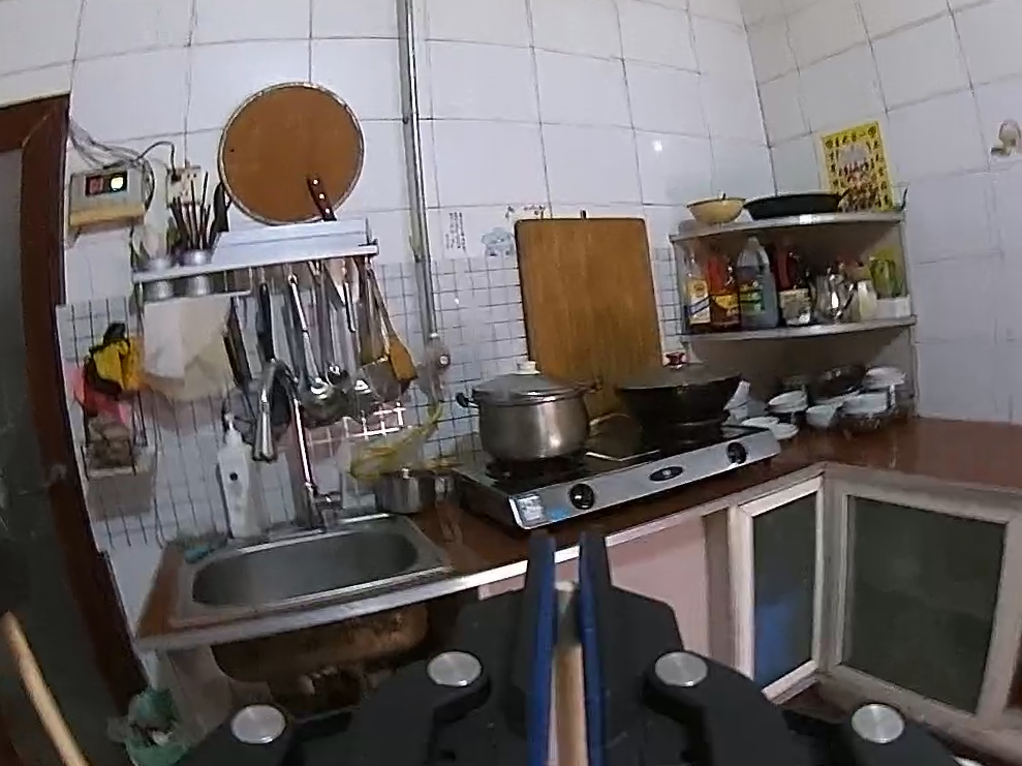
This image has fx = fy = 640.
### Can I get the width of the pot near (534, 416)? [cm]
25 centimetres

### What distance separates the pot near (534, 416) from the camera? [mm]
1329 millimetres

